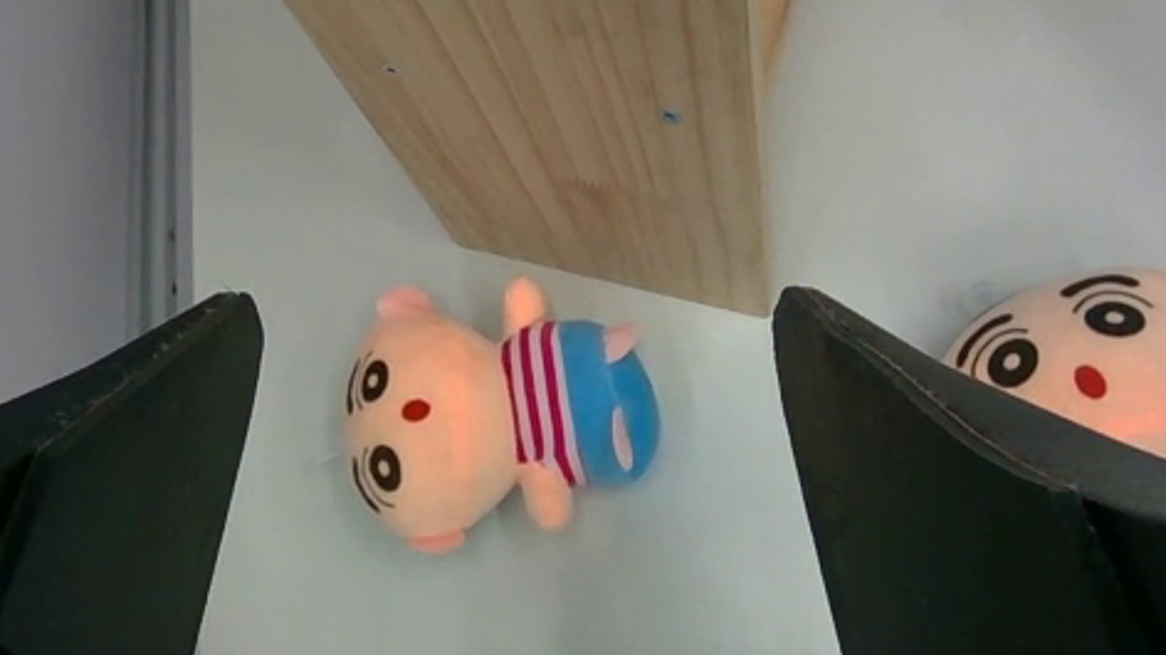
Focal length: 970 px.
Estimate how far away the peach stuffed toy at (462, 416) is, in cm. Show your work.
Physical size ≈ 16.0 cm
Edge pixels: (348, 424), (656, 404)
Apparent size = √((656 − 348)² + (424 − 404)²) = 309 px
Depth = focal length × physical size ÷ apparent size = 970 × 16.0 ÷ 309 = 50.2 cm
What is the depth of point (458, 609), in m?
0.52
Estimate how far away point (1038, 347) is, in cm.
42.1
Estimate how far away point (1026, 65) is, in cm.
58.0
